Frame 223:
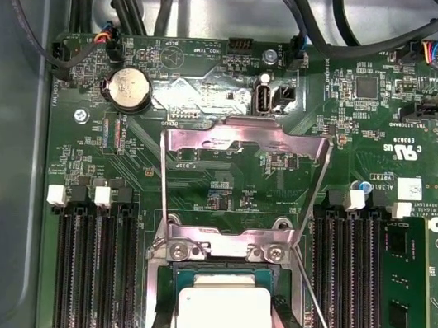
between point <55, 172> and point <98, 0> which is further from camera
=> Point <98, 0>
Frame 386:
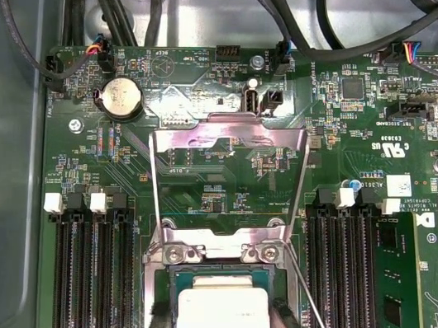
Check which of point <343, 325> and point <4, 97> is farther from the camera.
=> Point <343, 325>
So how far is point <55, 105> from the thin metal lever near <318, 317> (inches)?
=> 6.7 in
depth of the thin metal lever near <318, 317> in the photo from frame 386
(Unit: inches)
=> 6.3 in
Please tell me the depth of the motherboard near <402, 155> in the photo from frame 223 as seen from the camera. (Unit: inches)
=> 6.9 in
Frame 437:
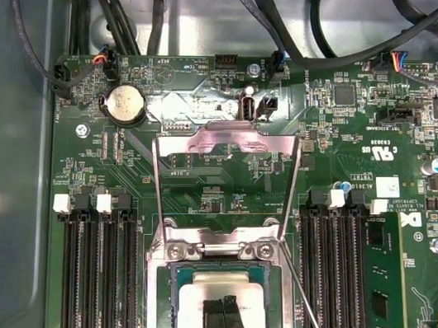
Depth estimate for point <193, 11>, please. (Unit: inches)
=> 8.2 in
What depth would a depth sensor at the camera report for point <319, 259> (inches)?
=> 6.8 in
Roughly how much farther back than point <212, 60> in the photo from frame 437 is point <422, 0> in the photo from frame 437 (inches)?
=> 1.3 in
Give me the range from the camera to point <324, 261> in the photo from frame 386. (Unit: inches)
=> 6.4 in
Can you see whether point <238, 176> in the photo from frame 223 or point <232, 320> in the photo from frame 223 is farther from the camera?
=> Point <238, 176> in the photo from frame 223
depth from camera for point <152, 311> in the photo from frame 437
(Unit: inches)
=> 6.4 in
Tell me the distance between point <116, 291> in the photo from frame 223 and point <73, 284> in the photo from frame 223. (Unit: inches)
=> 0.8 in
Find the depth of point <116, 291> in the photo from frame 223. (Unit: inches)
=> 6.0 in
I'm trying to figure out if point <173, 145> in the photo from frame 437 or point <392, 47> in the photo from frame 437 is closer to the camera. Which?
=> Point <173, 145> in the photo from frame 437
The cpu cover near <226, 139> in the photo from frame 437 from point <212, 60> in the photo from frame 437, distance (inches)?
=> 3.1 in
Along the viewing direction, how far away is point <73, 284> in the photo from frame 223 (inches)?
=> 5.9 in
